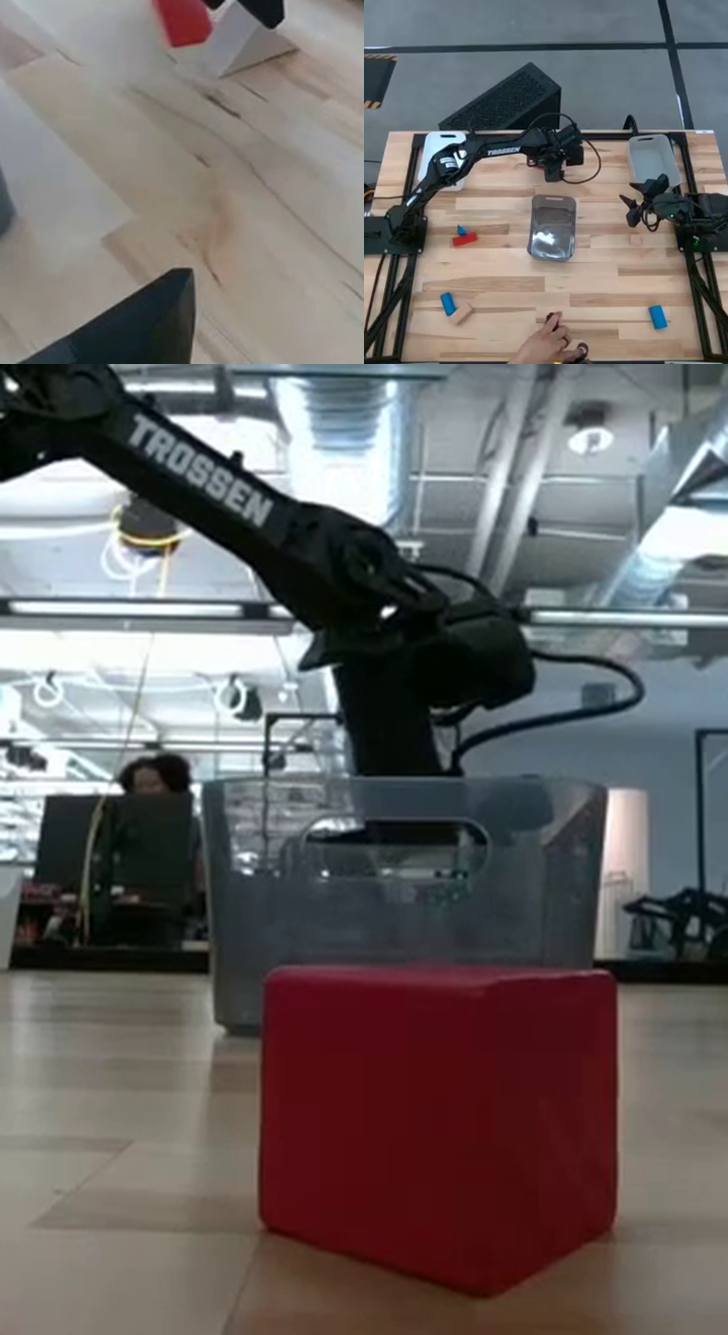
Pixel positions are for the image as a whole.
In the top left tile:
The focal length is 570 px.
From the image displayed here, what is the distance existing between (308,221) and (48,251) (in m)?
0.118

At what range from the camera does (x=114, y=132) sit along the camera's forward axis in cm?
31.5

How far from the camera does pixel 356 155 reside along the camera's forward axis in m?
0.284

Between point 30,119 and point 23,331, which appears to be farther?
point 30,119

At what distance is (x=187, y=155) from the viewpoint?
0.975 feet

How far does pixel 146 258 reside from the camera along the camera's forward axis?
0.254 meters

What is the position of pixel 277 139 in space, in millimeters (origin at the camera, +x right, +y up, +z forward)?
(51, 23, 298)

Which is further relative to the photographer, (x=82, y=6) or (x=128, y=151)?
(x=82, y=6)

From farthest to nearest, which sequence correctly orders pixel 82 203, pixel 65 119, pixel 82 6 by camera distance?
pixel 82 6 → pixel 65 119 → pixel 82 203

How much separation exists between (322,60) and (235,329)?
191 mm

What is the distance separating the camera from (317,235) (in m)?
0.251

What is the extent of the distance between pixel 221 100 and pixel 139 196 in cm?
8.2

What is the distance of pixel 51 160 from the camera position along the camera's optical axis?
304 millimetres

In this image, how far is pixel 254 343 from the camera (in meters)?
0.218

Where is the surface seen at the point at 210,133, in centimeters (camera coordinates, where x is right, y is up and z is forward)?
(1.7, 2.6, 30.6)

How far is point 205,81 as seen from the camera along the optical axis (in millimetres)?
339

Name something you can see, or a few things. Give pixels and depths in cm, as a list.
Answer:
- red block (177, 7): 37.8 cm
- wood block (249, 48): 35.5 cm

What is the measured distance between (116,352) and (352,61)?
306 millimetres
